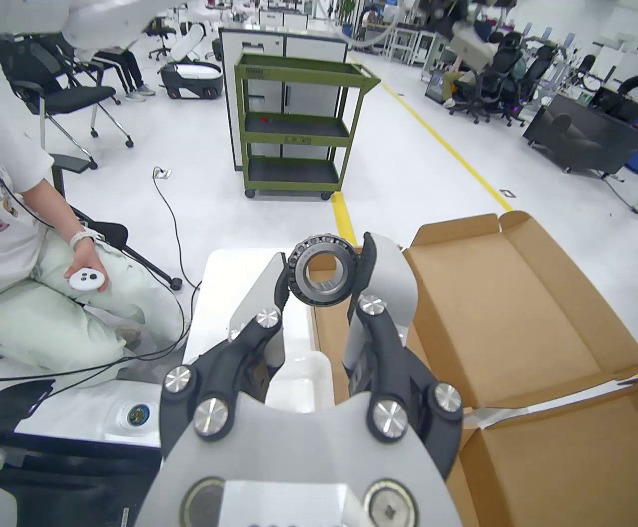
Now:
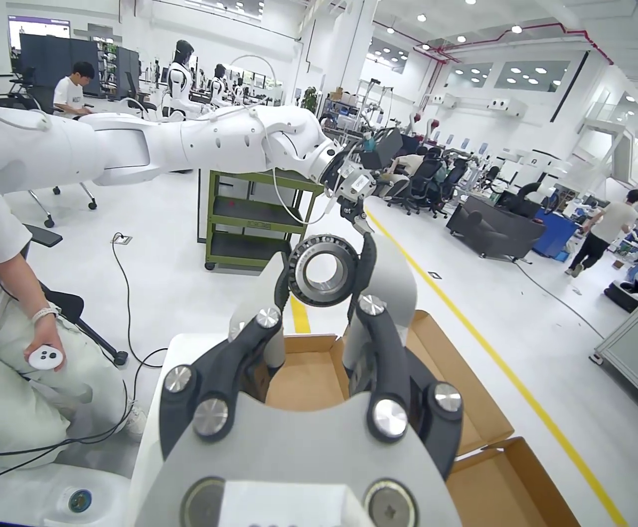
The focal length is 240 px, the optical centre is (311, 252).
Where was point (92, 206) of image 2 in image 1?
[129, 144]
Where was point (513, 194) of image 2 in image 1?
[612, 91]
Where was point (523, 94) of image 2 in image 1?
out of view
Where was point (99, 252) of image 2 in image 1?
[141, 187]
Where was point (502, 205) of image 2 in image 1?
[597, 106]
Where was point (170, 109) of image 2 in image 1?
[188, 23]
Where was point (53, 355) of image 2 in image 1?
[93, 276]
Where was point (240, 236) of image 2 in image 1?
[278, 160]
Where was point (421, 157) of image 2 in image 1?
[496, 46]
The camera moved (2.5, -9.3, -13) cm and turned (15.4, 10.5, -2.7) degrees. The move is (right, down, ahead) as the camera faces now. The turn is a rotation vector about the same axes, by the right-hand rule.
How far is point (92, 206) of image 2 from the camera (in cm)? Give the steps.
In image 1: (129, 144)
Lens distortion: too large to triangulate
Depth by eye ≈ 200.8 cm
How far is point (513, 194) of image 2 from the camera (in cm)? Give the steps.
In image 1: (612, 91)
Lens distortion: too large to triangulate
Depth by eye ≈ 299.7 cm
